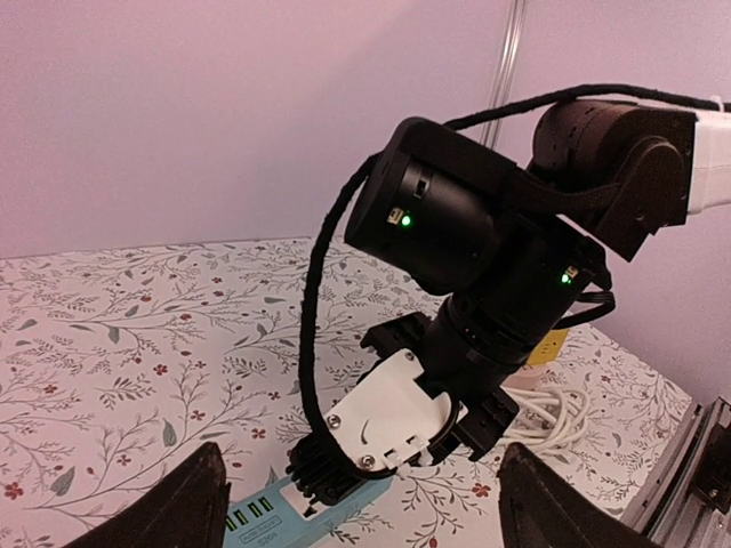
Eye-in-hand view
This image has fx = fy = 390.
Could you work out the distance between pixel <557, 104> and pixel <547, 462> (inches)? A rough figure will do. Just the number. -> 14
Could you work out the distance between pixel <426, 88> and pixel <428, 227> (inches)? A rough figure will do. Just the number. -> 28
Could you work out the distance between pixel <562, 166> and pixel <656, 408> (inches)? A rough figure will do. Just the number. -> 20
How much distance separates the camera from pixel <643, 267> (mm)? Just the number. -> 617
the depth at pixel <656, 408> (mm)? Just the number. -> 448
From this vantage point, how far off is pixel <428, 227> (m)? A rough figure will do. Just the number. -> 0.16
